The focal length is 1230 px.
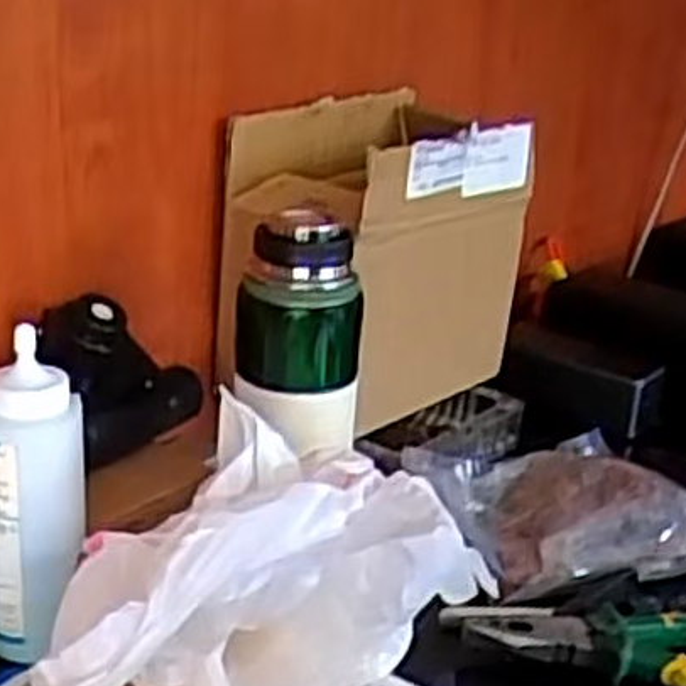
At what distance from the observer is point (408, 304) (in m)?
0.77

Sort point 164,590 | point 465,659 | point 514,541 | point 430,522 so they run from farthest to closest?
point 514,541 → point 465,659 → point 430,522 → point 164,590

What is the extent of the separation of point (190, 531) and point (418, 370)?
378mm

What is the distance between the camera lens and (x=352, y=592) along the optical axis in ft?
1.74

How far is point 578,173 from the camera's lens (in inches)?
44.19

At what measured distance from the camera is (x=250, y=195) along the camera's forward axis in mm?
758

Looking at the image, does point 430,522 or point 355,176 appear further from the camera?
point 355,176

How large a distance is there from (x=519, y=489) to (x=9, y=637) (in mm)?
312

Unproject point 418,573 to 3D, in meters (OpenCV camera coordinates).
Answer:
(0.031, 0.096, 0.506)

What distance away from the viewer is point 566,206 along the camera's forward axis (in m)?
1.12

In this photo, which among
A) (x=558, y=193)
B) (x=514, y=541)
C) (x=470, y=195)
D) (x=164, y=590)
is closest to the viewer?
(x=164, y=590)

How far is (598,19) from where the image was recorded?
1.06 meters

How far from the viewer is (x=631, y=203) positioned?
1.21 m

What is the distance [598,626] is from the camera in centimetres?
63.4

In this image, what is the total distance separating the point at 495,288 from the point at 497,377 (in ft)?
0.26

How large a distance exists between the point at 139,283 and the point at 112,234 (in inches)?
1.53

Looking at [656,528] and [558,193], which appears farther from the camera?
[558,193]

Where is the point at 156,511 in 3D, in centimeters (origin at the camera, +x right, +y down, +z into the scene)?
(-9.8, 8.9, 64.1)

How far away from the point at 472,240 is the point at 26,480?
13.82 inches

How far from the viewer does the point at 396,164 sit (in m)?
0.70

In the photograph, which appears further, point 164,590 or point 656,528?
point 656,528

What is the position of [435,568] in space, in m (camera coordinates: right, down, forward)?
(0.036, 0.087, 0.473)

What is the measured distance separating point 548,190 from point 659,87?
173mm
